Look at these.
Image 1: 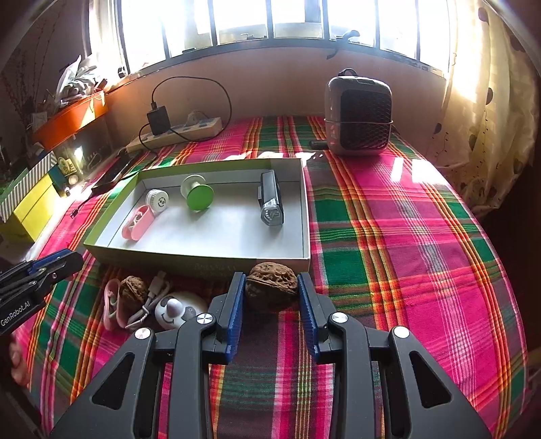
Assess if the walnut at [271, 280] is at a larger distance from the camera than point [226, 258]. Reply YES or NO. NO
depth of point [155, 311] 0.136 metres
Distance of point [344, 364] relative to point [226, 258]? 0.110 metres
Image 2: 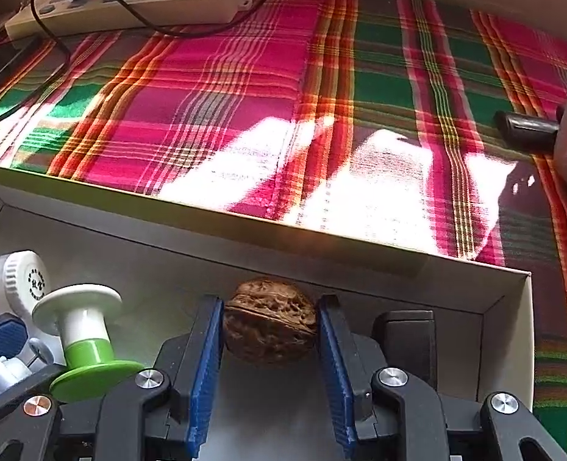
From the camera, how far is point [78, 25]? 0.268 metres
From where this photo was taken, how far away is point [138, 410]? 0.067 metres
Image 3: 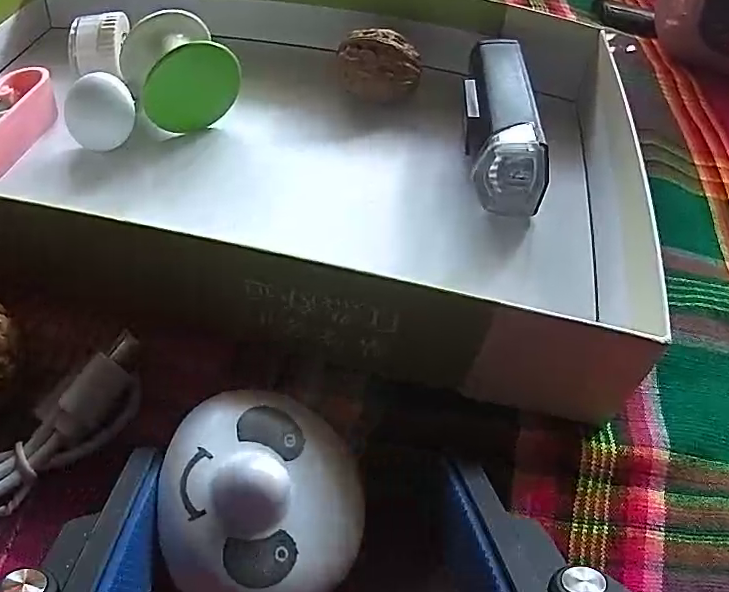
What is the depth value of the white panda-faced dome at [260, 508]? 0.097 metres
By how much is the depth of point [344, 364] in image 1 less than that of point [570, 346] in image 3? 0.064 metres
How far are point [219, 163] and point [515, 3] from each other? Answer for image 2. 0.357 metres
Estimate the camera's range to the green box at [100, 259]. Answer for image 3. 0.128 metres
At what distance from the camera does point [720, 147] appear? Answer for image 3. 0.228 metres
